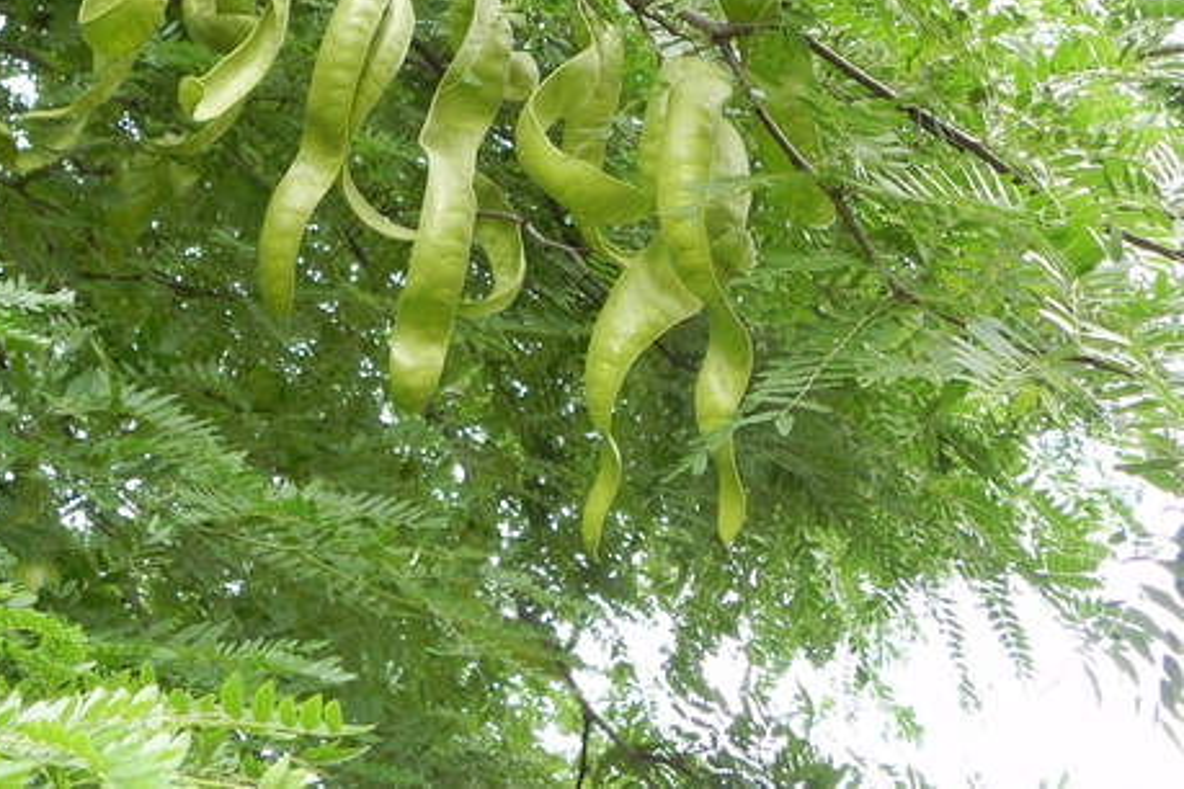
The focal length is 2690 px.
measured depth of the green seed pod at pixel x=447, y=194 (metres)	1.31
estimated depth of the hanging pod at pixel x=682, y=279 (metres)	1.27
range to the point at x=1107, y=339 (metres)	1.12
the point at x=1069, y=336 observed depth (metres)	1.18
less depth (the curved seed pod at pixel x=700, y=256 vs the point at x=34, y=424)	curved seed pod at pixel x=700, y=256
